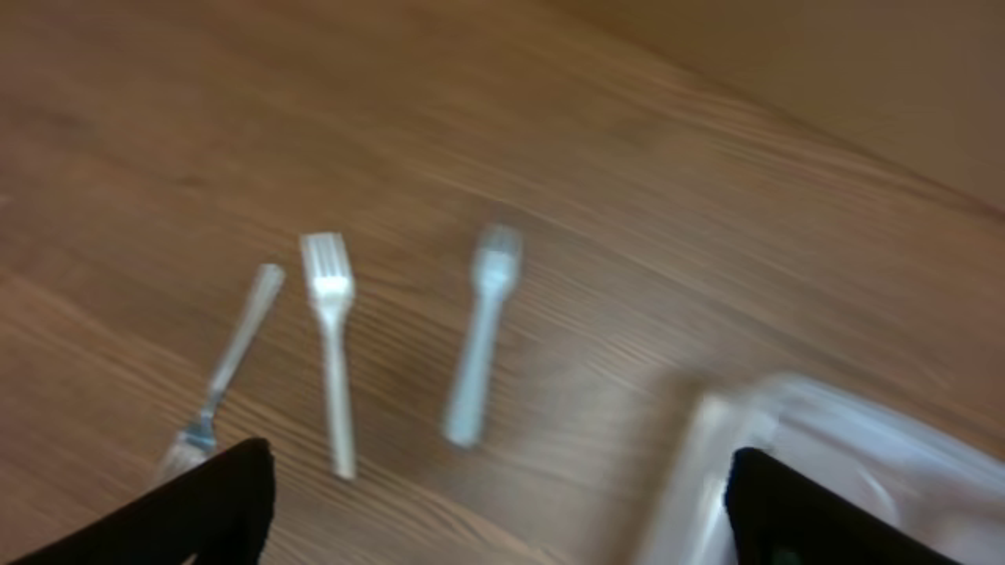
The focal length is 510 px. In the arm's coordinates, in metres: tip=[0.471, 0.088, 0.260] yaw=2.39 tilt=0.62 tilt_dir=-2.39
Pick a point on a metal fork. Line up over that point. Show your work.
Metal fork: at (497, 256)
Going straight down, the gripper lands at: (481, 394)
Gap right in the image ≈ 0.010 m
Gap up in the image ≈ 0.099 m
Image right, in the arm's axes = (cos(yaw), sin(yaw)) = (cos(2.39), sin(2.39)) = (-0.731, 0.683)
Image up, in the arm's axes = (-sin(yaw), cos(yaw)) = (-0.683, -0.731)
Move = gap right × image right + gap up × image up = 0.010 × (-0.731, 0.683) + 0.099 × (-0.683, -0.731) = (-0.075, -0.066) m
Target = tip + move = (0.471, 0.088) + (-0.075, -0.066) = (0.396, 0.022) m
Length of the move = √((-0.075)² + (-0.066)²) = 0.100 m
Lined up already (within 0.02 m)? 0.100 ≥ 0.02, so no
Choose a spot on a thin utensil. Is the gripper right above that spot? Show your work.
Thin utensil: at (193, 448)
Going straight down, the gripper lands at: (481, 394)
Gap right in the image ≈ -0.197 m
Gap up in the image ≈ -0.039 m
Image right, in the arm's axes = (cos(yaw), sin(yaw)) = (cos(2.39), sin(2.39)) = (-0.731, 0.683)
Image up, in the arm's axes = (-sin(yaw), cos(yaw)) = (-0.683, -0.731)
Move = gap right × image right + gap up × image up = -0.197 × (-0.731, 0.683) + (-0.039) × (-0.683, -0.731) = (0.171, -0.106) m
Target = tip + move = (0.471, 0.088) + (0.171, -0.106) = (0.642, -0.018) m
Length of the move = √(0.171² + (-0.106)²) = 0.201 m
Lined up (within 0.02 m)? 0.201 ≥ 0.02, so no
